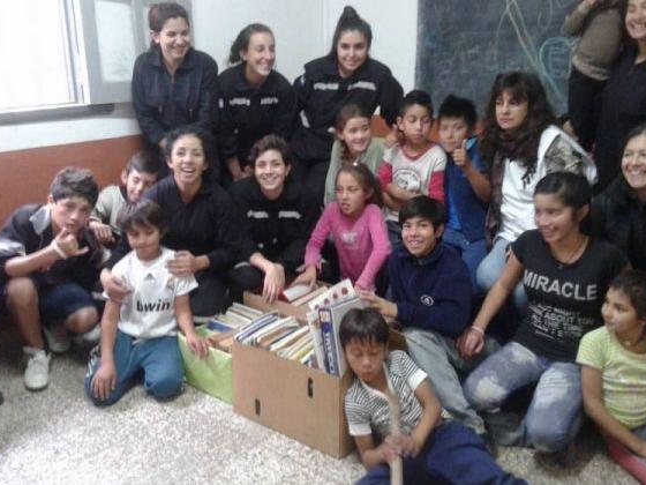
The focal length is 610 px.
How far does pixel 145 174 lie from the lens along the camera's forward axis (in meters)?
2.49

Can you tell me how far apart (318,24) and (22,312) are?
8.24ft

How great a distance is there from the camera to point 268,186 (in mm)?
2475

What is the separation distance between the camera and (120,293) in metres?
2.07

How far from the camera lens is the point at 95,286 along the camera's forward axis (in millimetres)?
2417

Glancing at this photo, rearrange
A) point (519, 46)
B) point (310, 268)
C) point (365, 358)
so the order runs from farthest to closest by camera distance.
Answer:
point (519, 46) → point (310, 268) → point (365, 358)

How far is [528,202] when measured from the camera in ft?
7.30

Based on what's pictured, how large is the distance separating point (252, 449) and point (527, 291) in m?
0.99

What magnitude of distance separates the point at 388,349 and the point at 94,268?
130cm

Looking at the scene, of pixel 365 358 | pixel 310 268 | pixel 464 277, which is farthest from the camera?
pixel 310 268

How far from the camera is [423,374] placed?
1.65m

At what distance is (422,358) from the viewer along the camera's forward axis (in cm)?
186

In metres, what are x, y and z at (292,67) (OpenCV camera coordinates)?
(-0.19, -1.06, 3.70)

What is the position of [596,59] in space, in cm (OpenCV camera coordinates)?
(99, -66, 221)

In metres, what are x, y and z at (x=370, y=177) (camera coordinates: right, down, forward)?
(0.19, -0.25, 2.38)

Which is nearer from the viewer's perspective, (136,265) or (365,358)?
(365,358)

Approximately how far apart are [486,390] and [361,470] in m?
0.45

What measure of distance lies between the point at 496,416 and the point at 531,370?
0.18 meters

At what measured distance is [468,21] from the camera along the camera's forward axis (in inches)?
127

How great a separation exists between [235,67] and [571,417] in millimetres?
2119

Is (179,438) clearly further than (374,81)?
No

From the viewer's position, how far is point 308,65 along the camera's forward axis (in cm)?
292

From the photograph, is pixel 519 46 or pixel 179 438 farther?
pixel 519 46
